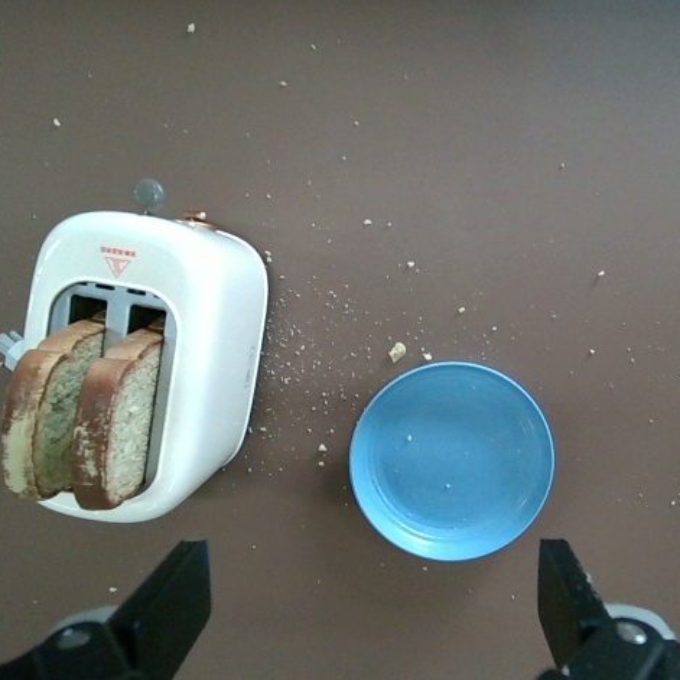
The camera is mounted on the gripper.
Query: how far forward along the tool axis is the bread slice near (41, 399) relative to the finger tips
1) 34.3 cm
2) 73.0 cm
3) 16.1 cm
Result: 3)
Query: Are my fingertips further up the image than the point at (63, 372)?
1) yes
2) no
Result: 2)
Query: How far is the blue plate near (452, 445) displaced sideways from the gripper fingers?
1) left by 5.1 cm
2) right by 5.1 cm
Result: 2)
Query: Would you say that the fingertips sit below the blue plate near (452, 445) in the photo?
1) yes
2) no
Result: 1)
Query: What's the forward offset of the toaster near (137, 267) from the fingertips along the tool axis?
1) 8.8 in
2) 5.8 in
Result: 1)
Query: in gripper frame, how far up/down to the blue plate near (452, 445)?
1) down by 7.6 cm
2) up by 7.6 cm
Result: 1)
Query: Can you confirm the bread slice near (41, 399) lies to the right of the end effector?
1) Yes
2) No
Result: 2)
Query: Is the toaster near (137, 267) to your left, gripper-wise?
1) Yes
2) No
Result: 1)
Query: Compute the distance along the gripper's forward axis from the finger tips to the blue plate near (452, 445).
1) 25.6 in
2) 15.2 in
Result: 2)
